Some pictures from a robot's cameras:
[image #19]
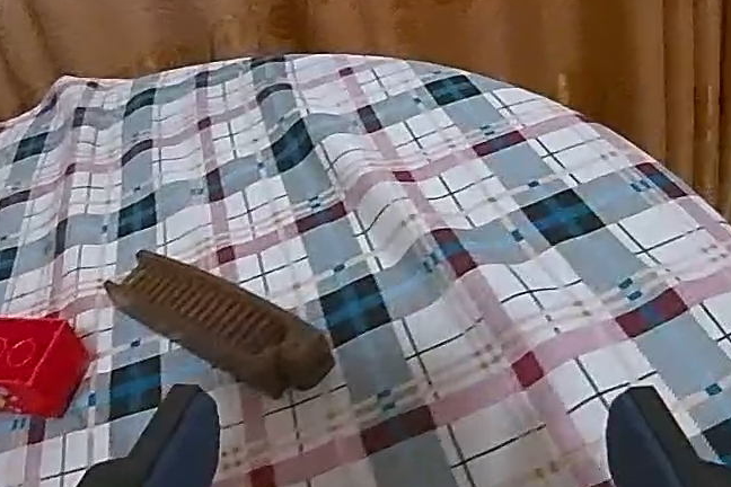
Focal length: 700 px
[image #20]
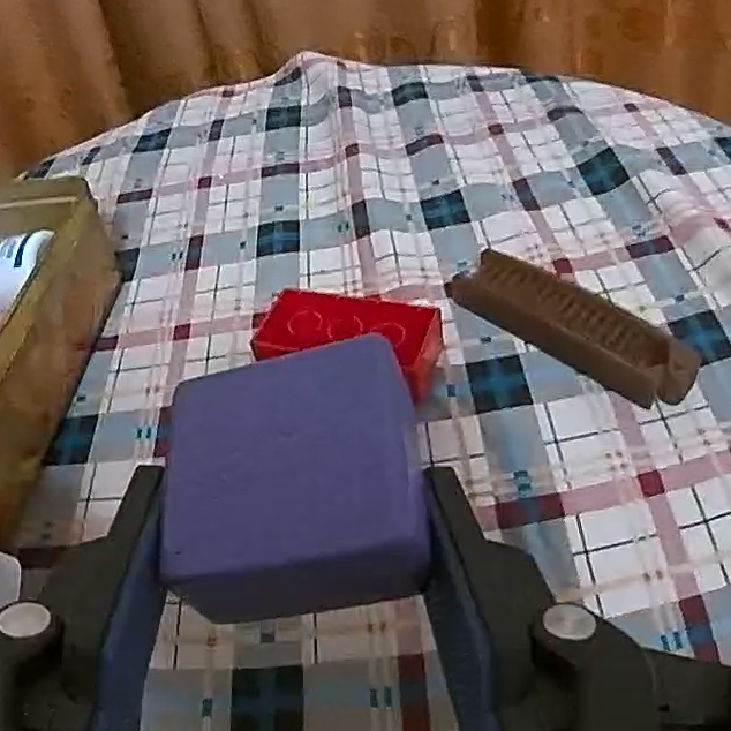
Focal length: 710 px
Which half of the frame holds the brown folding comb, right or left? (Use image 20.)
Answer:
right
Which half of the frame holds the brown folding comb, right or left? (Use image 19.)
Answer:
left
